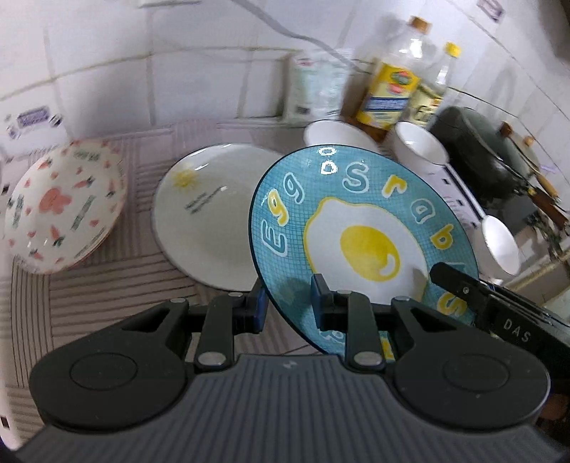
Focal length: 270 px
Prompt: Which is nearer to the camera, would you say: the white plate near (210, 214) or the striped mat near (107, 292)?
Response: The striped mat is nearer.

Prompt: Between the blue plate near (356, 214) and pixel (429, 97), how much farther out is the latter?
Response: 21 centimeters more distance.

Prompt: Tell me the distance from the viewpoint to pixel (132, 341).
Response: Roughly 6 centimeters from the viewpoint.

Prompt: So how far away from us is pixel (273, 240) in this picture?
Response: Roughly 17 centimeters.

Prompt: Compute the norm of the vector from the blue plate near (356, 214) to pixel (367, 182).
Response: 4 centimeters or so.

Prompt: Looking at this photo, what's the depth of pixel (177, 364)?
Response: Looks like 6 centimeters.

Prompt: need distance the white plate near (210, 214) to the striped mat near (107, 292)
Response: The distance is about 15 centimeters.

